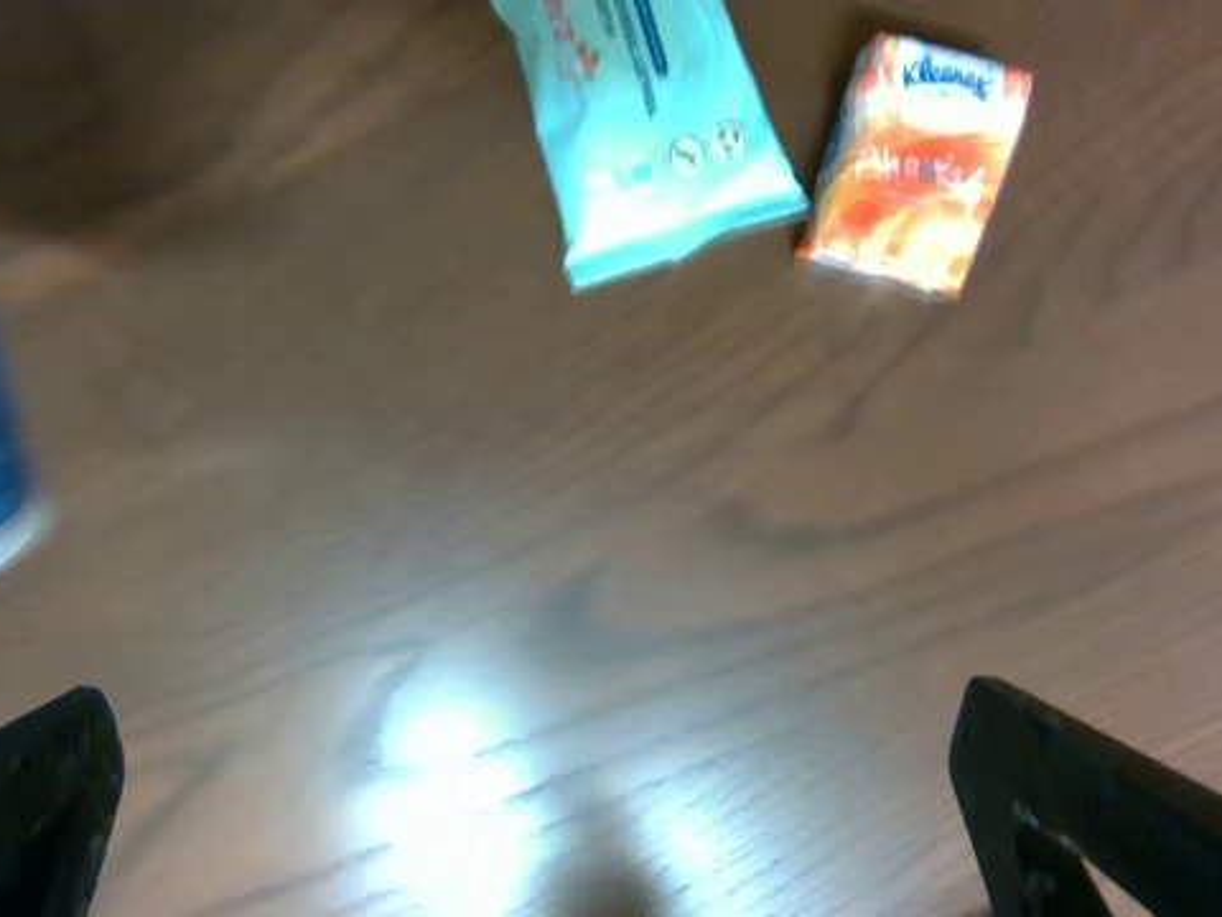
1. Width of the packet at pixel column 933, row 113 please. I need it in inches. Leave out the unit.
2.1
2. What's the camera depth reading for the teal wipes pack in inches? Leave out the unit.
10.8
